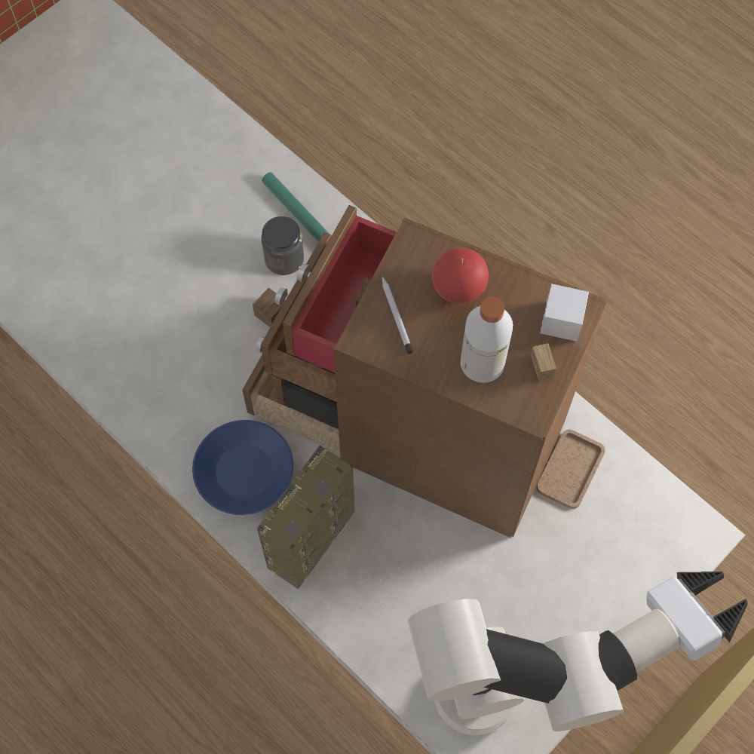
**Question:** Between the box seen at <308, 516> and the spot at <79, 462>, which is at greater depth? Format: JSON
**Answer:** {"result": "spot at <79, 462>"}

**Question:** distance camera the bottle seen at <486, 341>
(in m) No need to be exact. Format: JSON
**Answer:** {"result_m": 1.6}

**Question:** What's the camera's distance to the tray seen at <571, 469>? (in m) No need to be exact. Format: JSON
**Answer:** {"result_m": 2.1}

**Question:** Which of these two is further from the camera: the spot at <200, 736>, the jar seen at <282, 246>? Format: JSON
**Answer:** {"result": "spot at <200, 736>"}

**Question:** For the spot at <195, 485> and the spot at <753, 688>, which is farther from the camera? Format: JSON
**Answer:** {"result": "spot at <753, 688>"}

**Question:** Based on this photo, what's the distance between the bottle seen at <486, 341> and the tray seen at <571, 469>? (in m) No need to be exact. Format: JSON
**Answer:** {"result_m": 0.6}

